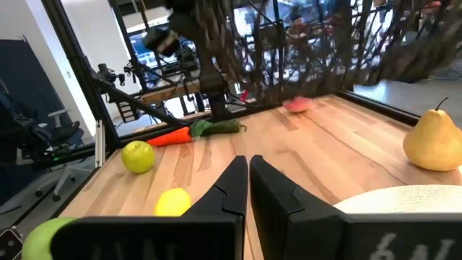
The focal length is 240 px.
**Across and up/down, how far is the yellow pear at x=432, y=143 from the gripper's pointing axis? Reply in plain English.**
It's 10.6 in right and 3.0 in down in the gripper's frame.

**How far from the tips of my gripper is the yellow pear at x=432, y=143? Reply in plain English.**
It's 13.6 in.

